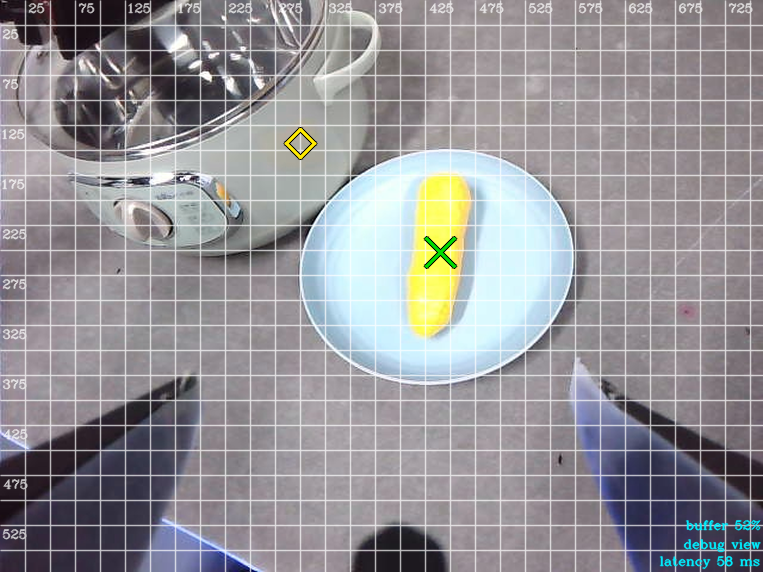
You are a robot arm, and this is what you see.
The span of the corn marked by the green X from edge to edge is 4 cm.
